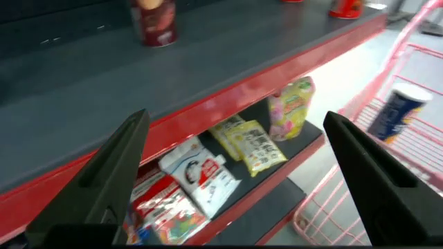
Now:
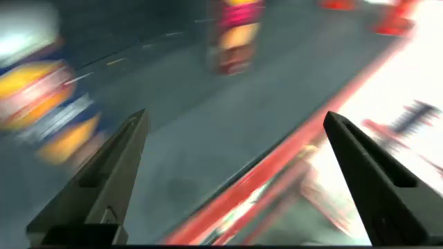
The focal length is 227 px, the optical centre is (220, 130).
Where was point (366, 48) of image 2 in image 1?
[320, 26]
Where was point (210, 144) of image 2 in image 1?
[106, 100]
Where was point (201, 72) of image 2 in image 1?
[132, 45]
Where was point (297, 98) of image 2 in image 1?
[224, 62]
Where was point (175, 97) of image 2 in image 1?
[94, 63]
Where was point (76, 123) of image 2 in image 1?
out of view
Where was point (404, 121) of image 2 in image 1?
[387, 120]
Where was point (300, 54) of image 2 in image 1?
[244, 31]
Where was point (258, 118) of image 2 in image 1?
[172, 79]
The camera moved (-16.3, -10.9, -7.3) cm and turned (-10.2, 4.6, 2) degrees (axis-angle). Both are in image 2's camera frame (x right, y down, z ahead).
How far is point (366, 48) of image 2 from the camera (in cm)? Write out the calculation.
Match in image 1: (320, 26)
Lens distortion: small
Corrected for the turn = (320, 26) rotated by (10.2, -4.6, -2) degrees = (304, -27)
Disparity in y = -27 - 48 = -75 px
Pixels from centre = -27 - 130 = -157 px
Depth = (focal length * move down - pixels from centre * move ahead) / disparity = (227 * (-10.9) - (-157) * (-7.3)) / (-75) = (-2474.3 - 1146.1) / (-75) = -3620.4 / (-75) = 48.3 cm
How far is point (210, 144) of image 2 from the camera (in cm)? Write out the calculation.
Match in image 1: (106, 100)
Lens distortion: small
Corrected for the turn = (106, 100) rotated by (10.2, -4.6, -2) degrees = (75, 60)
Disparity in x = 75 - 210 = -135 px
Pixels from centre = 75 - 220 = -145 px
Depth = (focal length * move right - pixels from centre * move ahead) / disparity = (227 * (-16.3) - (-145) * (-7.3)) / (-135) = (-3700.1 - 1058.5) / (-135) = -4758.6 / (-135) = 35.2 cm
